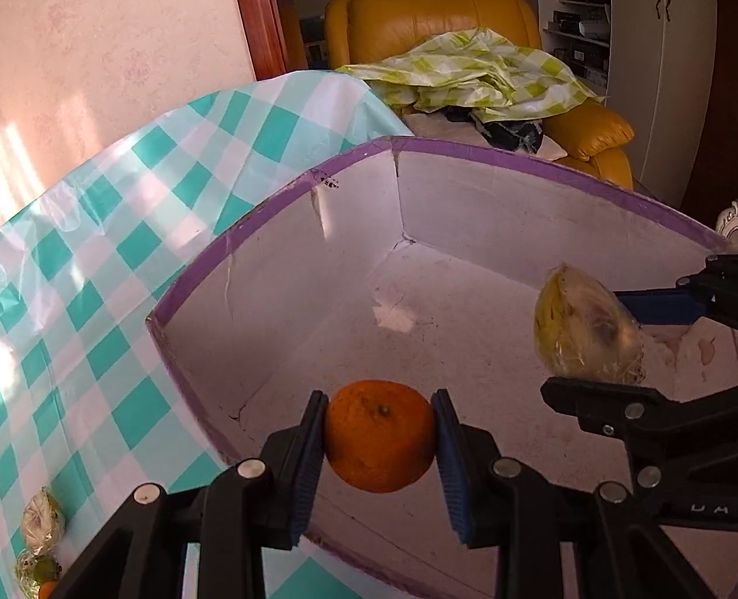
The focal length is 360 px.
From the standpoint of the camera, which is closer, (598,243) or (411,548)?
(411,548)

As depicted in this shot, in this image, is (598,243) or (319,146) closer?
(598,243)

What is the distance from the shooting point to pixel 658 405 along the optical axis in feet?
0.265

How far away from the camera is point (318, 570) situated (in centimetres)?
16.7

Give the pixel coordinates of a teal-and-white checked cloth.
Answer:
(62,291)

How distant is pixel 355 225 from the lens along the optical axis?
303 millimetres

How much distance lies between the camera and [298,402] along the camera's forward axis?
9.87 inches

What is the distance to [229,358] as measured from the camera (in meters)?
0.232

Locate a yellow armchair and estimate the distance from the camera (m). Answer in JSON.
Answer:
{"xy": [429, 17], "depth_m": 0.957}

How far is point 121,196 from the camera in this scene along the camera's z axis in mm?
414

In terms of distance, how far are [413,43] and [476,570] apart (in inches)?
53.52

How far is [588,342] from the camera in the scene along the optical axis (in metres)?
0.124

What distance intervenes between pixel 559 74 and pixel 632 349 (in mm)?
1162

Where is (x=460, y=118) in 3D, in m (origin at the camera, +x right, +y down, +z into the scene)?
(0.277, -0.566, 0.988)

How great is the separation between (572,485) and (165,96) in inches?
35.83

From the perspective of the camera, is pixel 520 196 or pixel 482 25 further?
pixel 482 25

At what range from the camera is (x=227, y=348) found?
22.9 centimetres

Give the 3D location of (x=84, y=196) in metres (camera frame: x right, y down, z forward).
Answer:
(-0.414, -0.154, 0.383)

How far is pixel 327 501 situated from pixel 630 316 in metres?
0.198
